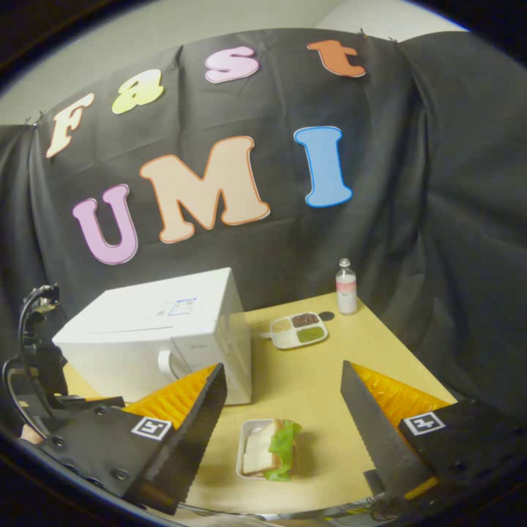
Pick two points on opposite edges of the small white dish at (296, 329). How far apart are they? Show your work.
Real size ≈ 17.8 cm
Opposite edges: (265, 338), (324, 324)
Size in the image = √((324 - 265)² + (338 - 324)²) = 61 px
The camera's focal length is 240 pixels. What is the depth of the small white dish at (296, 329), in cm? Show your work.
Distance = focal length · real size / size in the image = 240 · 17.8 / 61 = 70.0 cm
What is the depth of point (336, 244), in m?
0.77
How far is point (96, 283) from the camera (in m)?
0.70
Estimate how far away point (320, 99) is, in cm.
55.7
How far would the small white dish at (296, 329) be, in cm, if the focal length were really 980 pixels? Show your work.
Distance = focal length · real size / size in the image = 980 · 17.8 / 61 = 286.0 cm
